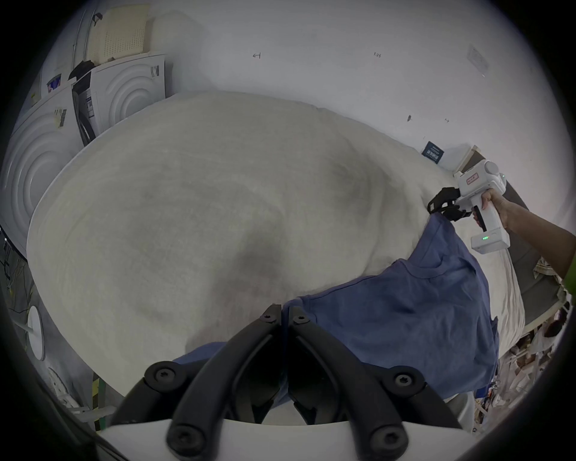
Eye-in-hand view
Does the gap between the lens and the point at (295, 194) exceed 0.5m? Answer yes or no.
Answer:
no
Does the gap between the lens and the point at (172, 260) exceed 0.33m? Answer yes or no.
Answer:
no
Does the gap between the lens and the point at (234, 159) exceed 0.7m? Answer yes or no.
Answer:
no
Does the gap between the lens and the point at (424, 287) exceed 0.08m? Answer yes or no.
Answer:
yes
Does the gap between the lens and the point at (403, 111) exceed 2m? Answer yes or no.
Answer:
no
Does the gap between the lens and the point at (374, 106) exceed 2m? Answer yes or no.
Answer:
no
